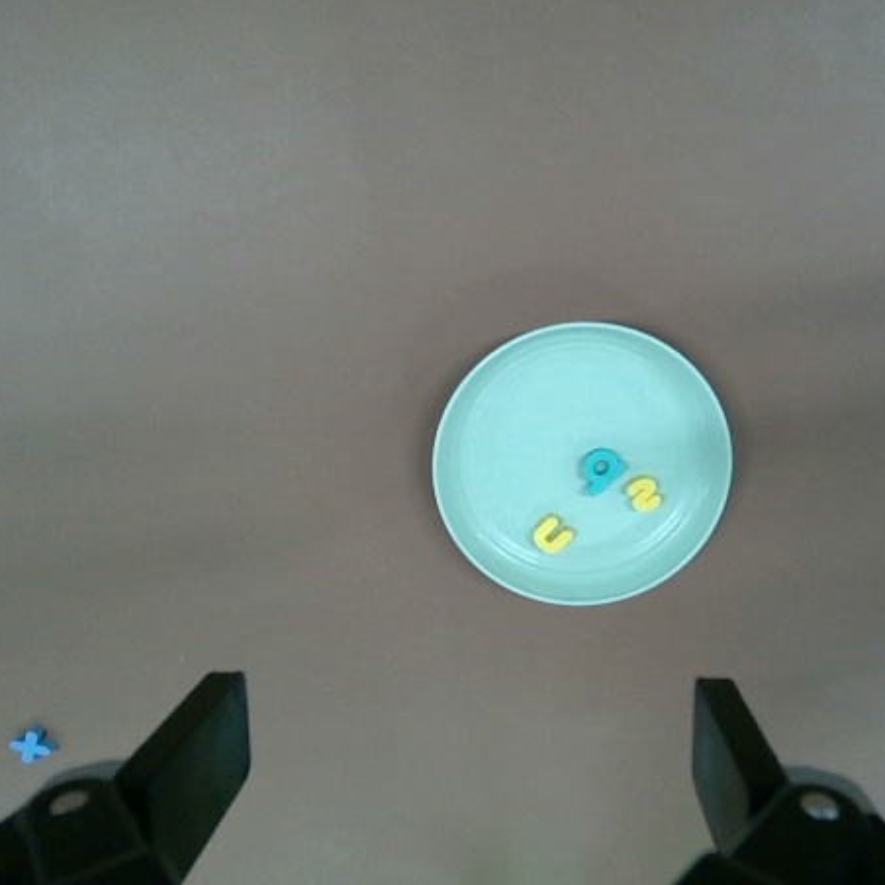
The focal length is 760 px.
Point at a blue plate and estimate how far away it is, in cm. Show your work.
Location: (568, 404)
Opposite edges: (433, 464), (731, 464)
Size in pixels = 731 - 433 = 298 px
Real size ~ 19.7 cm
Depth = focal length * real size / size in pixels = 760 * 19.7 / 298 = 50.2 cm
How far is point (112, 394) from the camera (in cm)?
51.0
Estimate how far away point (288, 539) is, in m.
0.54
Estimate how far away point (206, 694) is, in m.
0.14
